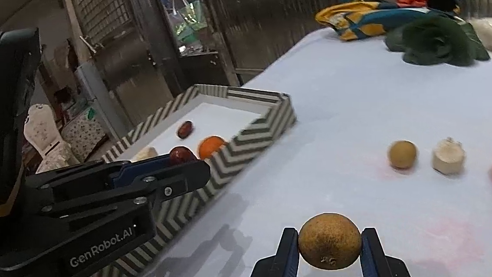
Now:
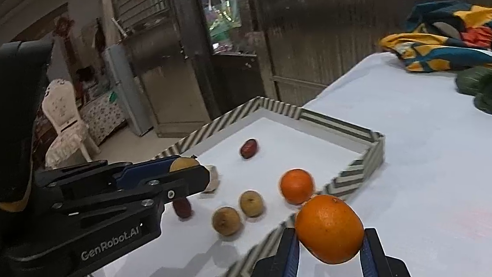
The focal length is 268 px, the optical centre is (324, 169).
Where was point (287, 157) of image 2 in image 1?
[213, 130]
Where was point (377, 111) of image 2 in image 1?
[302, 80]
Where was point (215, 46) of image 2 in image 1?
[181, 49]
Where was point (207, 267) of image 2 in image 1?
hidden
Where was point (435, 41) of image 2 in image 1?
[367, 8]
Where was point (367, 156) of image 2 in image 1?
[271, 115]
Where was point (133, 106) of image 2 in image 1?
[111, 119]
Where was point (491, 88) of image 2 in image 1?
[417, 40]
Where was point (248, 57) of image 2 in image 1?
[211, 54]
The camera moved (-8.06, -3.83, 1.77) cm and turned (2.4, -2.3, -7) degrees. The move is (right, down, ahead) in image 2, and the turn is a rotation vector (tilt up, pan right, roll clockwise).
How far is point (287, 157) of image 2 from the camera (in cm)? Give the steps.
Match in image 1: (213, 130)
Lens distortion: too large to triangulate
Depth by eye ~ 32.5 cm
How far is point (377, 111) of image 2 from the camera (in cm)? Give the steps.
Match in image 1: (302, 80)
Lens distortion: small
Corrected for the turn = (302, 80) rotated by (-2.4, 2.3, 7) degrees = (323, 91)
Parallax in x = 323 - 377 = -54 px
Pixels from centre = 323 - 324 = -1 px
Depth = (focal length * move right - pixels from centre * move ahead) / parallax = (268 * (-8.06) - (-1) * 1.77) / (-54) = (-2160.08 - (-1.77)) / (-54) = -2158.31 / (-54) = 40.0 cm
